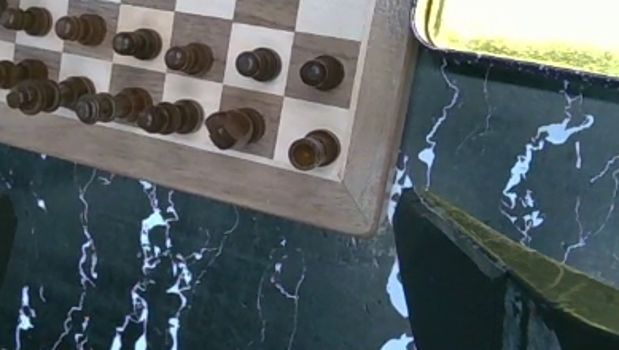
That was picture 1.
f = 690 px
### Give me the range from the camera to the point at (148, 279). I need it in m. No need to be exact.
approx. 0.38 metres

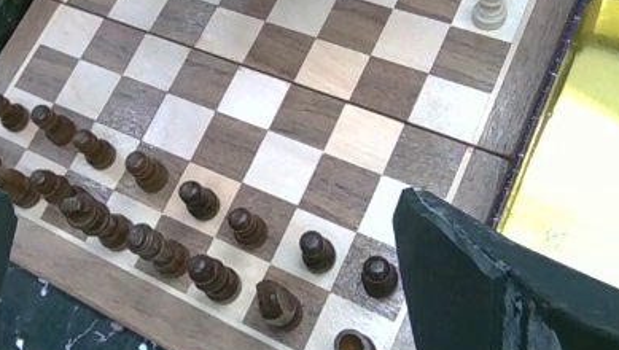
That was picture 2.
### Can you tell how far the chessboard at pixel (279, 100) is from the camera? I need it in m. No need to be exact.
approx. 0.35 metres

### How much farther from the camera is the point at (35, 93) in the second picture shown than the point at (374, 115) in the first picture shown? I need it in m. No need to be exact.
0.07 metres

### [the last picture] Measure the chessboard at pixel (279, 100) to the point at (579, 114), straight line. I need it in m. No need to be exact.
approx. 0.15 metres

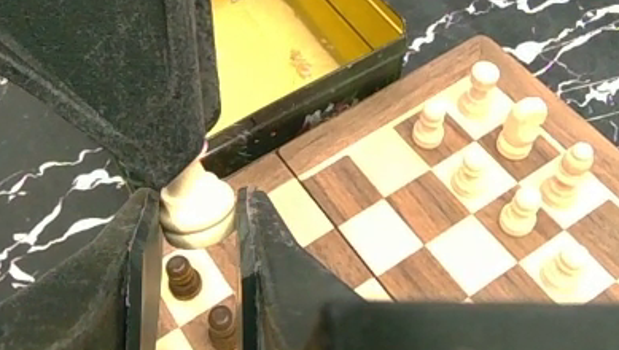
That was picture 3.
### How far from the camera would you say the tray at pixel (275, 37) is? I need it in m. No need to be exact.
approx. 0.43 metres

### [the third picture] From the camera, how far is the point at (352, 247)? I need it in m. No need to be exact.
approx. 0.34 metres

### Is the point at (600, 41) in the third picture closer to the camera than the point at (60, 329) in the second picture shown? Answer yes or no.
no

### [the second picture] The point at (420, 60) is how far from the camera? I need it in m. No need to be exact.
approx. 0.35 metres

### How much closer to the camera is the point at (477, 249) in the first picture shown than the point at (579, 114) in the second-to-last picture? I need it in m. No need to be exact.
0.24 metres

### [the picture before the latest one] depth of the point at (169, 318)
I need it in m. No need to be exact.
approx. 0.32 metres

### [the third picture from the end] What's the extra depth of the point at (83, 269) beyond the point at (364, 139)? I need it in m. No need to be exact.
approx. 0.08 metres

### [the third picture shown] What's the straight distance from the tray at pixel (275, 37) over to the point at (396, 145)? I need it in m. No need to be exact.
approx. 0.12 metres

